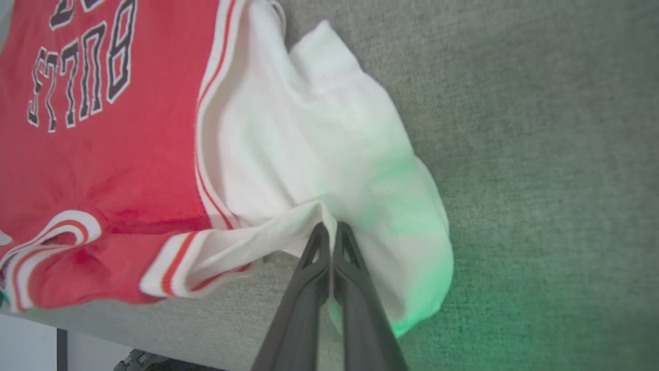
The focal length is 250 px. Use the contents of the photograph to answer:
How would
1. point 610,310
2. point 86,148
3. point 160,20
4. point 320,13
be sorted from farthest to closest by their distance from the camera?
point 86,148, point 160,20, point 320,13, point 610,310

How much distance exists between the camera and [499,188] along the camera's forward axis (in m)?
0.081

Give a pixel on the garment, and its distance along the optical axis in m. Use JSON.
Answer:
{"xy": [309, 139], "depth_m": 0.093}

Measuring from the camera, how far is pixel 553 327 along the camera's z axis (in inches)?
2.99

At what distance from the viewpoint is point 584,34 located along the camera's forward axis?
6.7 cm

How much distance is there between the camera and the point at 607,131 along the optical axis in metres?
0.066

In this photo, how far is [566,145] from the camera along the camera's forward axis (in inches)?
2.81

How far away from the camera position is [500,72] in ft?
0.254

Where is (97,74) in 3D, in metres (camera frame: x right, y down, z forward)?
(-0.156, -0.076, 0.164)

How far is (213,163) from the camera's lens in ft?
0.378

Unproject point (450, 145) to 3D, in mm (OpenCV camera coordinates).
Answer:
(42, -14, 86)

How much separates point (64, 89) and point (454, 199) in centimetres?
27.9

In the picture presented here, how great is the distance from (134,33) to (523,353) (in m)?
0.239

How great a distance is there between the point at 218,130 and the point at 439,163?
3.68 inches

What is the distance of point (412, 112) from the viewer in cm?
9.0

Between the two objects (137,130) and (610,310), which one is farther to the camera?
(137,130)

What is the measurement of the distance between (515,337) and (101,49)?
0.879 feet

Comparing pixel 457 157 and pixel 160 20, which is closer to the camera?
pixel 457 157
